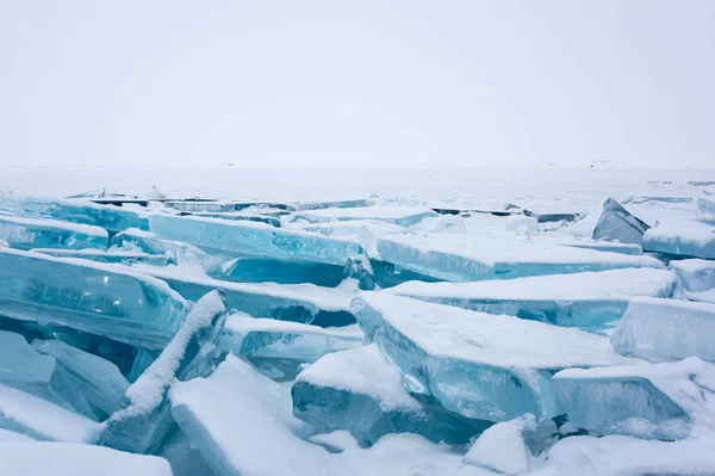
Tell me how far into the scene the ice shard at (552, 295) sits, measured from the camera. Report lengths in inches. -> The ice shard at (552, 295) has a depth from the camera of 152.1 inches.
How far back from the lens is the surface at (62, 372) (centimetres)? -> Measured from the camera, the surface at (62, 372) is 338.5 centimetres away.
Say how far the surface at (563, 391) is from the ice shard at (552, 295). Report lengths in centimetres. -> The Euclidean distance from the surface at (563, 391) to the ice shard at (552, 295) measures 96.0 centimetres.
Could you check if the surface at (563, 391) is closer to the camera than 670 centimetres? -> Yes
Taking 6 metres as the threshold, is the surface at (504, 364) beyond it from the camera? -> No
